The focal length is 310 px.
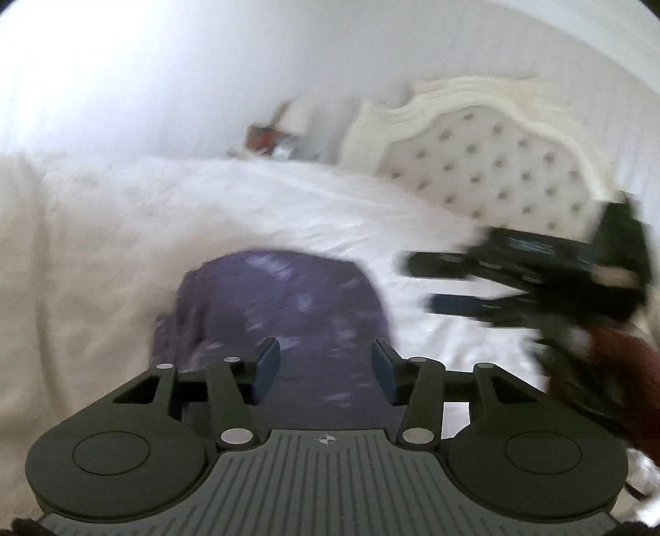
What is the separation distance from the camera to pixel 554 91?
39.59 inches

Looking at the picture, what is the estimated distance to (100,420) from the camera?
5.6 centimetres

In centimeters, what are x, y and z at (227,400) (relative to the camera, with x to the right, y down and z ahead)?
(-2.6, 3.2, 7.6)

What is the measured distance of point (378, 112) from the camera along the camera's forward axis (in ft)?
5.145

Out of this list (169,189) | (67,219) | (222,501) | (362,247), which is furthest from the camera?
(362,247)

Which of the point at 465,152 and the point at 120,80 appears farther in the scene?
the point at 465,152

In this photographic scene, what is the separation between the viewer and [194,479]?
0.152 feet

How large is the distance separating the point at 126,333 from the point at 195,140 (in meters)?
1.533

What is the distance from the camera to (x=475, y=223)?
1.373m

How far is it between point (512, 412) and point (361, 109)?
1.872 m

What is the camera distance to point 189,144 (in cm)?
143.7

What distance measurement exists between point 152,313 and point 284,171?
0.885m

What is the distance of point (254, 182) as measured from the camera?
81.1 centimetres

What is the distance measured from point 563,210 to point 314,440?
1.625 metres

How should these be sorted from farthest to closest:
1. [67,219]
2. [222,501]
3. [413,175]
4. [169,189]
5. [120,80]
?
[413,175] → [120,80] → [169,189] → [67,219] → [222,501]

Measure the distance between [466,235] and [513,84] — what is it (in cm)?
88.9

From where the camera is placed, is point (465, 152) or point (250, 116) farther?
point (250, 116)

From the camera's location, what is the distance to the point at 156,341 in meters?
0.260

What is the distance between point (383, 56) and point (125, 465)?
6.750ft

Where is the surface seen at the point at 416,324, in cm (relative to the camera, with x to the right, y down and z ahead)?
(14.9, 7.1, 48.9)

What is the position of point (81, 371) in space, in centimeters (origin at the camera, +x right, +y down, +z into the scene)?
(-20.9, 7.8, 19.8)

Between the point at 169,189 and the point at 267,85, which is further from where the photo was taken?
the point at 267,85

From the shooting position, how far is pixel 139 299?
296 mm
